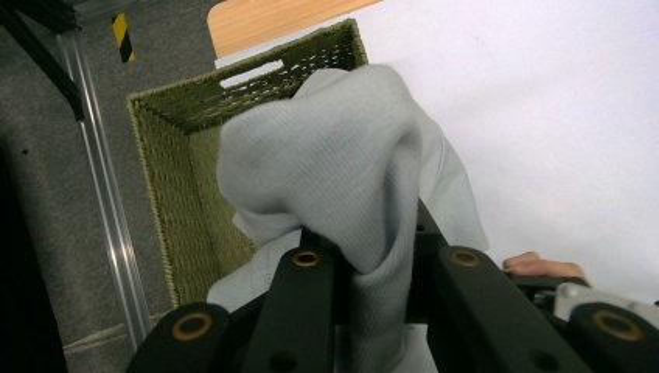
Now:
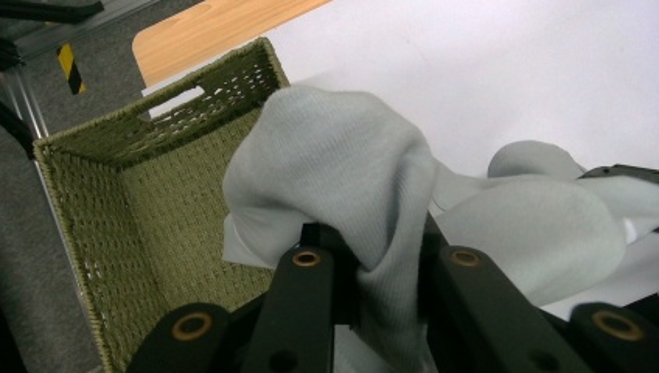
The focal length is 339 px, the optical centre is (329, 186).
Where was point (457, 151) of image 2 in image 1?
[515, 150]
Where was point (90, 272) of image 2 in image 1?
[165, 222]
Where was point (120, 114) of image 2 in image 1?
[206, 78]
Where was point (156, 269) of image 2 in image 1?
[212, 230]
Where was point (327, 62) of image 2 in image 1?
[395, 52]
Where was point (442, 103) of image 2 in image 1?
[504, 102]
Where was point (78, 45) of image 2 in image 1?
[132, 16]
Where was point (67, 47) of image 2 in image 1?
[122, 16]
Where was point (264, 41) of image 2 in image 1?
[353, 22]
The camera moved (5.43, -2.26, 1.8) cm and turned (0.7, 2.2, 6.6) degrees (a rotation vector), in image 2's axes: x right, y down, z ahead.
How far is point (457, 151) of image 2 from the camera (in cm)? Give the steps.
In image 1: (515, 150)
Lens distortion: small
With the camera's turn undone = (515, 150) rotated by (-0.7, -2.2, -6.6) degrees = (493, 135)
Disparity in x = 493 - 457 = 36 px
Pixels from centre = 493 - 329 = 164 px
Depth = (focal length * move right - pixels from centre * move ahead) / disparity = (339 * 5.43 - 164 * 1.8) / 36 = (1840.77 - 295.2) / 36 = 1545.57 / 36 = 42.9 cm
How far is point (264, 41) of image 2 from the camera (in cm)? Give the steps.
In image 1: (353, 22)
Lens distortion: small
With the camera's turn undone = (353, 22) rotated by (-0.7, -2.2, -6.6) degrees = (321, 26)
Disparity in x = 321 - 264 = 57 px
Pixels from centre = 321 - 329 = -8 px
Depth = (focal length * move right - pixels from centre * move ahead) / disparity = (339 * 5.43 - (-8) * 1.8) / 57 = (1840.77 - (-14.4)) / 57 = 1855.17 / 57 = 32.5 cm
